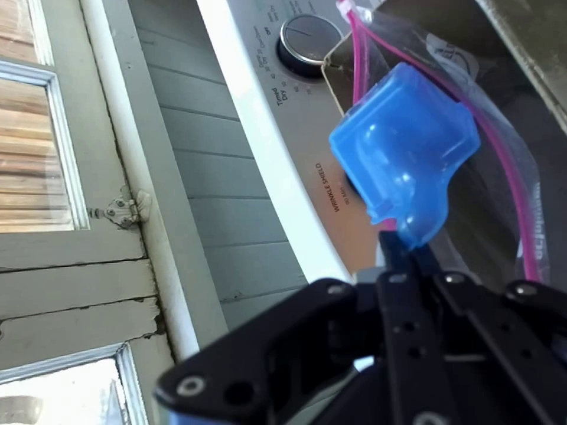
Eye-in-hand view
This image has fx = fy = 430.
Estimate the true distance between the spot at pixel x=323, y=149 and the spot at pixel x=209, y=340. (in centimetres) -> about 25.7 cm
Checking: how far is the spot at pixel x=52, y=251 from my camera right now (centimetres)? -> about 50.1 cm
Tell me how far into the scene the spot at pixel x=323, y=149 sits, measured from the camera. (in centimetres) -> about 40.8 cm
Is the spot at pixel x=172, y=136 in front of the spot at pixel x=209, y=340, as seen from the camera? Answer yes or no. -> no
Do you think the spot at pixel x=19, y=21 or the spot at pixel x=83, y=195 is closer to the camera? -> the spot at pixel x=83, y=195
